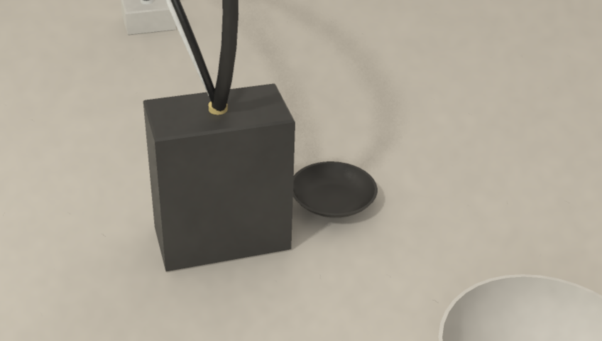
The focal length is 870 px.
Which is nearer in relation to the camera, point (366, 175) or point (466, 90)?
point (366, 175)

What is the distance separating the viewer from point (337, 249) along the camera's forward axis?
2.773 feet

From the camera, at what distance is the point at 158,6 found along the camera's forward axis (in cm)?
117.8

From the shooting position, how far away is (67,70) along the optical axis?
1.101 meters

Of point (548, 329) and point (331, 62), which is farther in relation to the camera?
point (331, 62)

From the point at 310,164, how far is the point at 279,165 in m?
0.152

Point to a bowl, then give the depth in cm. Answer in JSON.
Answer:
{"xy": [334, 189], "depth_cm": 91.5}

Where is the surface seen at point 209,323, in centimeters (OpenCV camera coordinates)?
(-8.1, 13.4, 76.2)

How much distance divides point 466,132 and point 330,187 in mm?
200

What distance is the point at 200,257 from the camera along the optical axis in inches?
31.99

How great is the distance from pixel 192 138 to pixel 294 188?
0.191m

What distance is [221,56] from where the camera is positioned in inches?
27.52

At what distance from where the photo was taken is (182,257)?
0.806 meters

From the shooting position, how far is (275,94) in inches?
30.88

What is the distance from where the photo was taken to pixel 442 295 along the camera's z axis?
80.0cm

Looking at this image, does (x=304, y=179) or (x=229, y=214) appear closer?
(x=229, y=214)

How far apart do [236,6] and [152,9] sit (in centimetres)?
52.9

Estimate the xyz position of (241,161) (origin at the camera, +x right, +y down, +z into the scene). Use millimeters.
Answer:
(-53, -8, 760)
